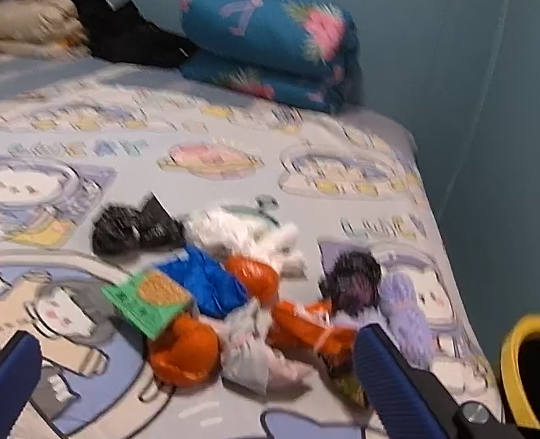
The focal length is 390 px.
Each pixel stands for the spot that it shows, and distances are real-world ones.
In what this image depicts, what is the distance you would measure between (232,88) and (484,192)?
3.505 ft

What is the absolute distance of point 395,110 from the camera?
1.715 metres

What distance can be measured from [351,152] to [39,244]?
715 millimetres

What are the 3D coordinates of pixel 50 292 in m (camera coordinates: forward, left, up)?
(0.323, 0.208, -0.072)

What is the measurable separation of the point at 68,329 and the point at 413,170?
3.332 ft

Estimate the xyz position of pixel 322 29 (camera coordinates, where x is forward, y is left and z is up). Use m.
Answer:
(1.194, -0.202, 0.637)

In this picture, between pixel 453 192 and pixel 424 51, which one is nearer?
pixel 424 51

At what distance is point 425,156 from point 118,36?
1.581 metres

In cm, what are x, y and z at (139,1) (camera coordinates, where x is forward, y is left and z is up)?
(173.2, 63.9, 116.8)

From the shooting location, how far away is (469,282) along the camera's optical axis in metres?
1.252

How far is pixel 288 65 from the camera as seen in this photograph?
4.171 ft

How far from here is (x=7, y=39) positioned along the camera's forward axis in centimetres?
146.4

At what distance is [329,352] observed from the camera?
31.2 centimetres

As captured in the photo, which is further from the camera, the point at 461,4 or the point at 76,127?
the point at 461,4

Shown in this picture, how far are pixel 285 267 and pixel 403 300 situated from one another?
0.142m

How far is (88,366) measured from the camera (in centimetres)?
26.1

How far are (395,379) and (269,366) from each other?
19.3 centimetres

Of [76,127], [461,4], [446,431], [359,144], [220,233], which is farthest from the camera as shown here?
[461,4]

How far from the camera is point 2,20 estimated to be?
1.428m

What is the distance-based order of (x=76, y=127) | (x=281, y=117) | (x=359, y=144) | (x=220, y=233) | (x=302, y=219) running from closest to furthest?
(x=220, y=233) < (x=302, y=219) < (x=76, y=127) < (x=359, y=144) < (x=281, y=117)

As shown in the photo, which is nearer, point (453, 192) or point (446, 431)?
point (446, 431)

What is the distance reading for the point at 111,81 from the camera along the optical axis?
129.6 cm

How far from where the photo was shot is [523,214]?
3.300 feet
